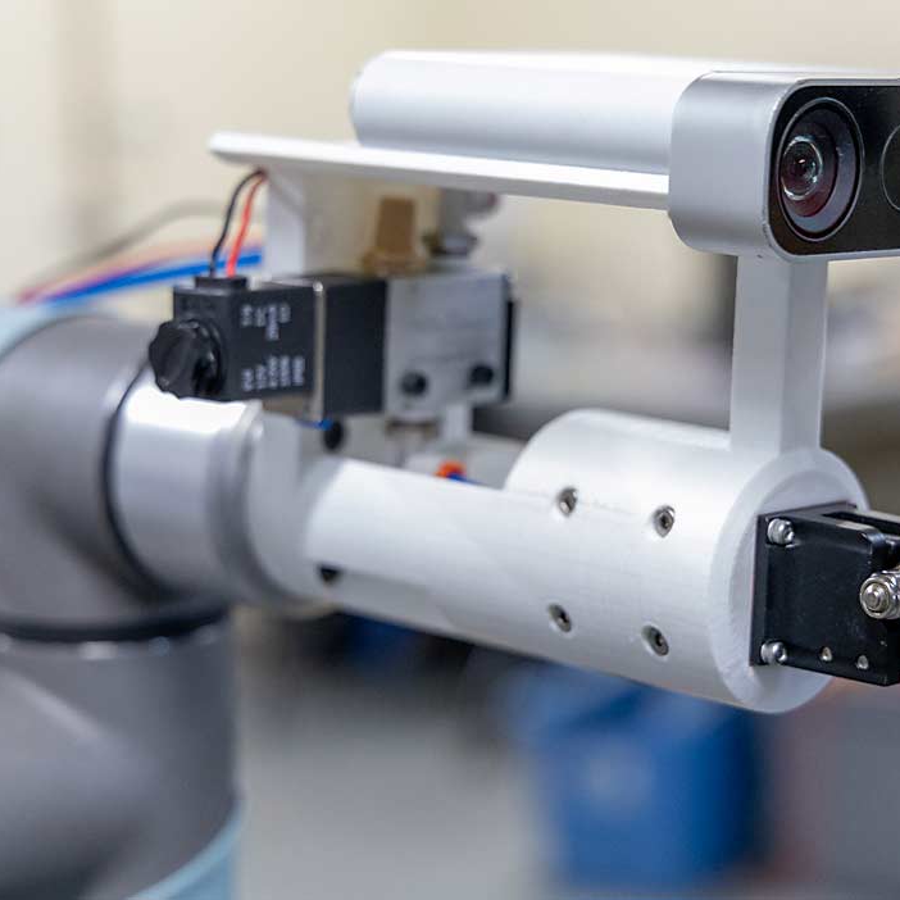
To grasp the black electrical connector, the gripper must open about 3.1 centimeters.
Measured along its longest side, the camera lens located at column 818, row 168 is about 3.1 centimeters.
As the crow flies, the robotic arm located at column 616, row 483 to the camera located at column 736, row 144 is 10.1 centimeters.
